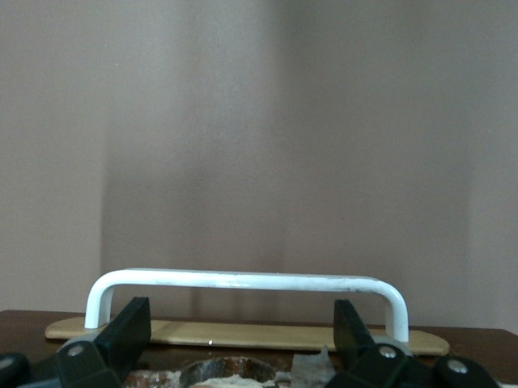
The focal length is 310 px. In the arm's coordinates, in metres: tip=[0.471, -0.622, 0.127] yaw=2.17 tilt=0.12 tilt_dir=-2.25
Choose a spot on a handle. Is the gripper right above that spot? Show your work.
Handle: at (243, 280)
Going straight down, the gripper lands at: (256, 267)
Offset right in the image: about 0.000 m
Offset up in the image: about 0.017 m (measured in the arm's xy plane; from this camera angle, the point appears below the landing spot)
Image right, in the arm's axes = (cos(yaw), sin(yaw)) = (cos(2.17), sin(2.17)) = (-0.564, 0.826)
Image up, in the arm's axes = (-sin(yaw), cos(yaw)) = (-0.826, -0.564)
Move = offset right * image right + offset up * image up = 0.000 * (-0.564, 0.826) + 0.017 * (-0.826, -0.564) = (-0.014, -0.010) m
New position = tip + move = (0.471, -0.622) + (-0.014, -0.010) = (0.457, -0.632) m
Length of the move = sqrt((-0.014)^2 + (-0.010)^2) = 0.017 m
Lined up (within 0.02 m)? 0.017 < 0.02, so yes
